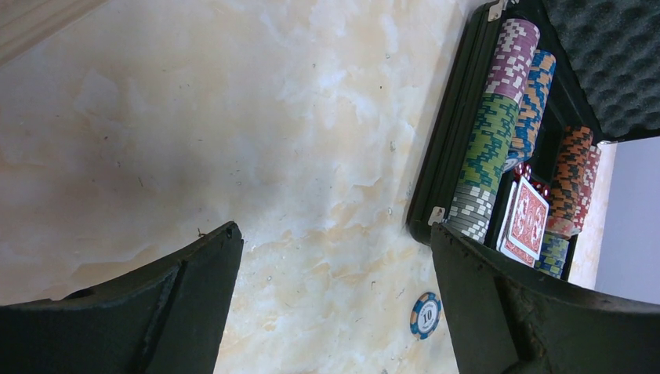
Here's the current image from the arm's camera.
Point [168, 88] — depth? I'd say 5.9 in.
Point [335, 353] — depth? I'd say 9.0 in.
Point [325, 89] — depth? I'd say 8.0 in.
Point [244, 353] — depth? I'd say 7.3 in.
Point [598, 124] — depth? I'd say 16.0 in.
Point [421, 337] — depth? I'd say 11.3 in.
